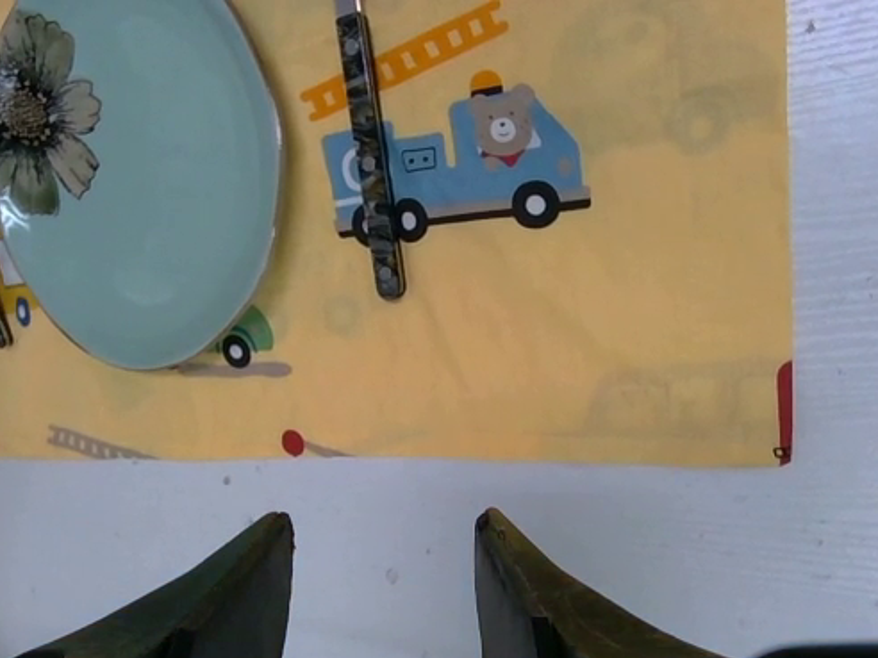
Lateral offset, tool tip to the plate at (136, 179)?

Left 13.1 cm.

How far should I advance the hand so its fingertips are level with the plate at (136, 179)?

Approximately 24.8 cm.

